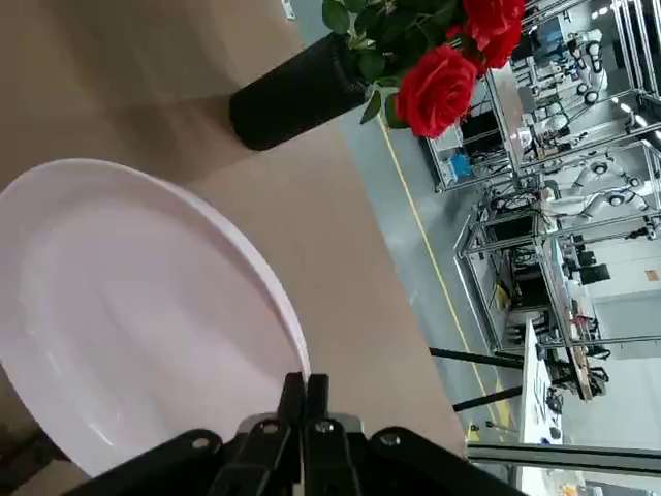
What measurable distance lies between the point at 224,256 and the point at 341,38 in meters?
0.42

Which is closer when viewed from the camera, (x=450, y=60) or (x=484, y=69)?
(x=450, y=60)

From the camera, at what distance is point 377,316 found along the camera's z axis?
80.4 centimetres

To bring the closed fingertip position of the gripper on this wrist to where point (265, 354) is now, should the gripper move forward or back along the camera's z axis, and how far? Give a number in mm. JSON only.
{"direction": "forward", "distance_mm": 23}

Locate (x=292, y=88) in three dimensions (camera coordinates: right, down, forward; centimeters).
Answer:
(-5.0, -20.8, 51.4)

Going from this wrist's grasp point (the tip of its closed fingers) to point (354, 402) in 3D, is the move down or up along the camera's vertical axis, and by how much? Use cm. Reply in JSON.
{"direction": "down", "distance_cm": 20.4}

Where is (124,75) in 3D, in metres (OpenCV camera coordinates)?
(-0.234, -0.197, 0.448)

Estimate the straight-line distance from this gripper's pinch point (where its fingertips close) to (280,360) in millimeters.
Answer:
24

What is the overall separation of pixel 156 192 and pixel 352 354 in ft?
1.95

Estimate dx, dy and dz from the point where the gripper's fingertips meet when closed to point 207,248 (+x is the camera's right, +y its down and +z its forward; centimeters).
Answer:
(-4.3, -5.5, 0.9)

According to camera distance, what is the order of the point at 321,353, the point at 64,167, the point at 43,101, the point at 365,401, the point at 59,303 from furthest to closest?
the point at 365,401
the point at 321,353
the point at 43,101
the point at 59,303
the point at 64,167

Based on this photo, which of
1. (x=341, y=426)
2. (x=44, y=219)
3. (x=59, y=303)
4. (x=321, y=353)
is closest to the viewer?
(x=341, y=426)

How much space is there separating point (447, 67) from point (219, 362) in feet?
1.20

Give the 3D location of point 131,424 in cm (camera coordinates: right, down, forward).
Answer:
(-10.7, 9.3, 21.2)

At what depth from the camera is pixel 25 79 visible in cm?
36.4

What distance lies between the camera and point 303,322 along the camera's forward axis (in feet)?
2.00

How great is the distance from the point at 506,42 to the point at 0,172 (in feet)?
1.69

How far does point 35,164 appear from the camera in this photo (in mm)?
356

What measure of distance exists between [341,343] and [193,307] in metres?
0.52

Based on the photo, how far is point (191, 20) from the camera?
1.813 ft

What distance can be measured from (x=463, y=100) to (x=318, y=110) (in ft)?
0.60

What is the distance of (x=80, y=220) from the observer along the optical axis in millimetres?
176

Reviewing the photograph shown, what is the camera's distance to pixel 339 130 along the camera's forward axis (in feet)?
2.75

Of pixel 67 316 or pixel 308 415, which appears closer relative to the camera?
pixel 308 415

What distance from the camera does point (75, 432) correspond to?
0.671 feet

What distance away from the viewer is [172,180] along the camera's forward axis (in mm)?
473

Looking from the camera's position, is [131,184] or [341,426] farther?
[131,184]
